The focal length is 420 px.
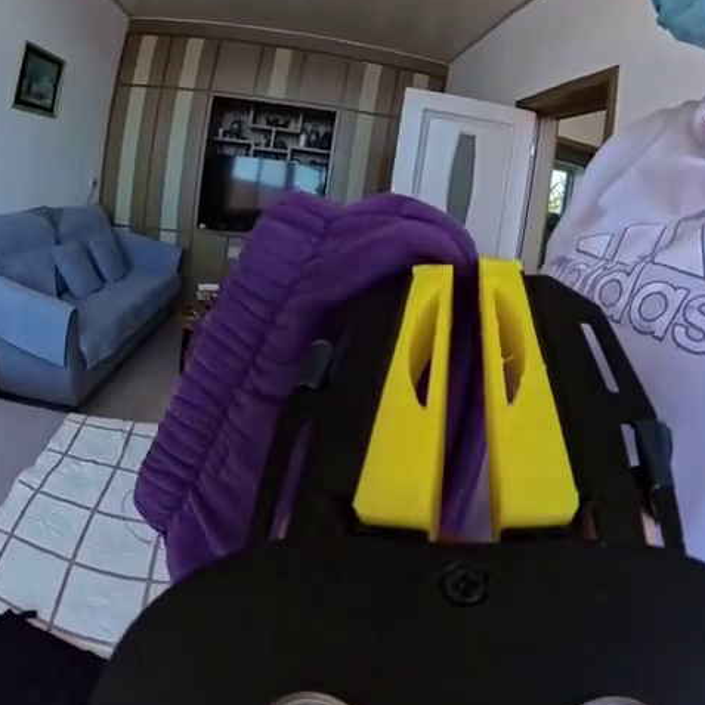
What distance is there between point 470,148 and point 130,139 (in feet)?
11.716

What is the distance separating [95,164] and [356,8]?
3009 mm

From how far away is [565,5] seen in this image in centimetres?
172.6

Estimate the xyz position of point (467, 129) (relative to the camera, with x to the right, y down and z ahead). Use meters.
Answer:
(0.755, -1.522, 2.489)

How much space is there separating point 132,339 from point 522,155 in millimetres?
3093

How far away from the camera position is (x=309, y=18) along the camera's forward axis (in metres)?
3.229

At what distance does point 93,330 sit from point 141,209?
2.396 m

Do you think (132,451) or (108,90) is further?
(108,90)

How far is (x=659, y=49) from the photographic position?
1.107 metres

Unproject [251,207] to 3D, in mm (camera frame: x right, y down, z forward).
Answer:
(-1162, -1542, 4409)

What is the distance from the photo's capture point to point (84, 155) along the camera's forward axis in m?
3.345

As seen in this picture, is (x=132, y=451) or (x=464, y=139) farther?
(x=464, y=139)

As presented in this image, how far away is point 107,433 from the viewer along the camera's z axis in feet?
4.539

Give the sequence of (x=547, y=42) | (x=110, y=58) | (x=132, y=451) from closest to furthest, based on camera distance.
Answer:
(x=132, y=451), (x=547, y=42), (x=110, y=58)

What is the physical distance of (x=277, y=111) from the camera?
4085mm

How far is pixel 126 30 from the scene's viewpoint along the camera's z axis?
3.260 m

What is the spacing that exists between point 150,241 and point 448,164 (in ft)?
9.523

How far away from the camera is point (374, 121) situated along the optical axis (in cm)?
419.8

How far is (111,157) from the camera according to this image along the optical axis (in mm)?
3811

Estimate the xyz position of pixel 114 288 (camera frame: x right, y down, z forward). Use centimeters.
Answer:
(-195.4, -42.1, 313.6)

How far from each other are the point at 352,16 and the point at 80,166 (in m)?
2.968

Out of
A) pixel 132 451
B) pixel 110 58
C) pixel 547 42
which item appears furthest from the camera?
pixel 110 58
